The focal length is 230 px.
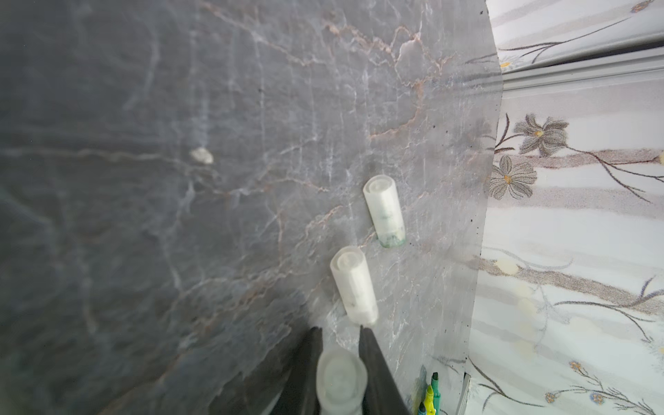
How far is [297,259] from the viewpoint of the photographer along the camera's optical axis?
3.37 inches

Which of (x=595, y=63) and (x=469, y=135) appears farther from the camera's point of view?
(x=595, y=63)

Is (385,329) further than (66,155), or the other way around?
(385,329)

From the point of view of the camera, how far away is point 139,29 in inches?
1.78

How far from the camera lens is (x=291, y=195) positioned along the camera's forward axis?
0.080 metres

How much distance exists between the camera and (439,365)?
1.042 ft

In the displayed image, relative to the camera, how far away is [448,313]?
12.66 inches

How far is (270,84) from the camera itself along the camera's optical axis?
68mm

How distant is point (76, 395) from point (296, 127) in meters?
0.077

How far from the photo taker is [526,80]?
0.517 meters

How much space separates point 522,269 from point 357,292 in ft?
2.123

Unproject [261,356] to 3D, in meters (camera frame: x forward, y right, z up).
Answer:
(0.078, -0.026, -0.048)

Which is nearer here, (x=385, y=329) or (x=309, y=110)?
(x=309, y=110)

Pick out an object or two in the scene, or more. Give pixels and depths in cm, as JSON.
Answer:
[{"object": "frosted pen cap", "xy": [341, 380], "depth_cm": 7.0}]

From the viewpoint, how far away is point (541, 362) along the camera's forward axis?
554 mm

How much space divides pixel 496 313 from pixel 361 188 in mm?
686

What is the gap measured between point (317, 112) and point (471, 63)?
0.254 metres

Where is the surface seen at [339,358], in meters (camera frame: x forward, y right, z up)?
(0.074, 0.000, -0.046)
